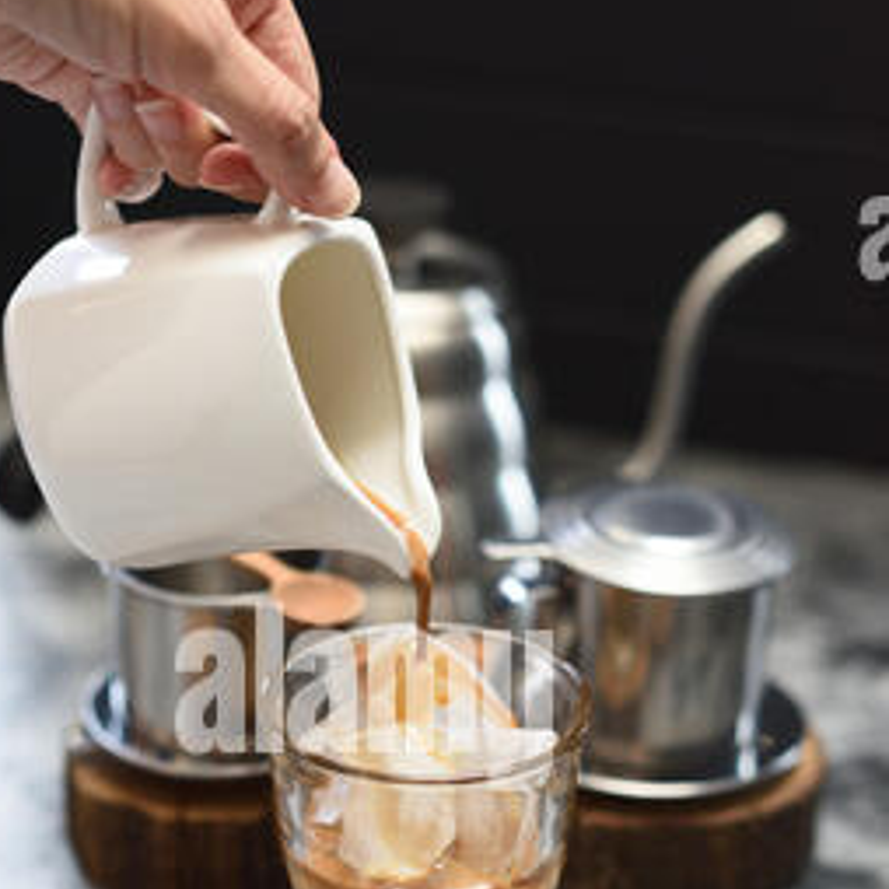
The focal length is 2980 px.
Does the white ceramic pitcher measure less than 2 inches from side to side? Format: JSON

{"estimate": false}

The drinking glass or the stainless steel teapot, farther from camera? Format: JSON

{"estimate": "stainless steel teapot"}

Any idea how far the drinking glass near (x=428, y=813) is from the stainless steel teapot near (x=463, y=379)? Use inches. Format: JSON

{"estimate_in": 10.6}

